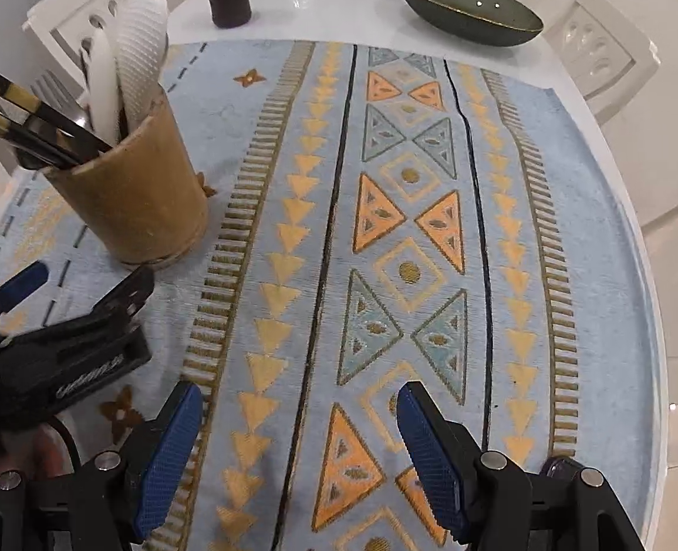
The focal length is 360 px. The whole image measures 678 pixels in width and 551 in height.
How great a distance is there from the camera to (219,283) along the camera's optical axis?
25.8 centimetres

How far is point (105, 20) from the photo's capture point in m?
0.462

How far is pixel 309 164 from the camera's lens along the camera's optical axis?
315 mm

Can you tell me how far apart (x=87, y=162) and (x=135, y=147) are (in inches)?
1.20

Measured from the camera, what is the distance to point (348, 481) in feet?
0.662

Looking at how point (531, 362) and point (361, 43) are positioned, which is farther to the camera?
point (361, 43)

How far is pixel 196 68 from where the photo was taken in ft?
1.333

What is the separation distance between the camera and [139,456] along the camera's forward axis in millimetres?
71

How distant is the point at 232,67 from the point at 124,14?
305 mm

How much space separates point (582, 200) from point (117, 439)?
47.8 centimetres

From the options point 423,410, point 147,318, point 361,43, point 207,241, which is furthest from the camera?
point 361,43

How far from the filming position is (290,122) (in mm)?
341

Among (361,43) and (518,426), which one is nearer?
(518,426)

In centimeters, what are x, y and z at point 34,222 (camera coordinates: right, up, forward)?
(-31.7, 6.2, 28.0)

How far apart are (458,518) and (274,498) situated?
6.55 inches

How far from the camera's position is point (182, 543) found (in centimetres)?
17.1

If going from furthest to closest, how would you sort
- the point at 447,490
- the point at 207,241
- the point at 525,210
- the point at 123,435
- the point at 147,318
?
the point at 525,210 > the point at 207,241 > the point at 147,318 > the point at 123,435 > the point at 447,490

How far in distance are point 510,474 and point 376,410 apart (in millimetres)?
160

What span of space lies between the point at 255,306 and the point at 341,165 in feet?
0.493

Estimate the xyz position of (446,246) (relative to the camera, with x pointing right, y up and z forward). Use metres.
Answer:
(0.087, 0.024, 0.284)

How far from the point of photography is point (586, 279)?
280 millimetres

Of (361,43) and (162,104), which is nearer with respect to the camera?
(162,104)

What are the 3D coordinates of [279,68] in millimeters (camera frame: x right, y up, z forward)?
(-68, 265, 404)
